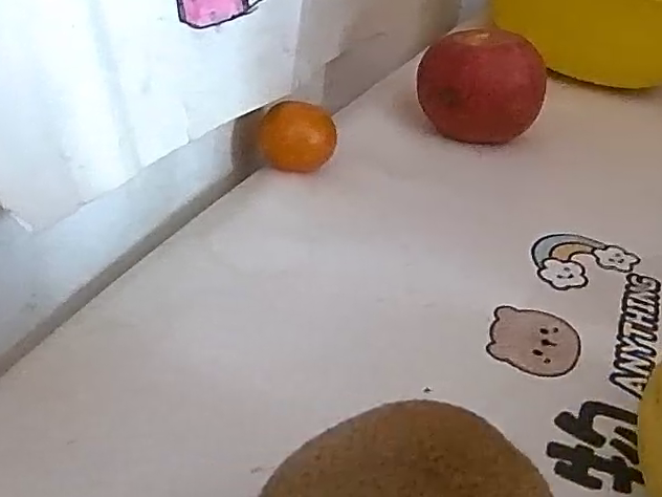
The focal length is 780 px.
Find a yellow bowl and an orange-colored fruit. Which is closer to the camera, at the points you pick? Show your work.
Yellow bowl: at (616, 4), depth ≈ 47.1 cm
Orange-colored fruit: at (296, 132), depth ≈ 32.1 cm
Compare the depths: 32.1 < 47.1
Answer: orange-colored fruit
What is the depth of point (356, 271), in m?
0.283
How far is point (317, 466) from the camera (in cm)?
13.1
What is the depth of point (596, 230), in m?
0.350
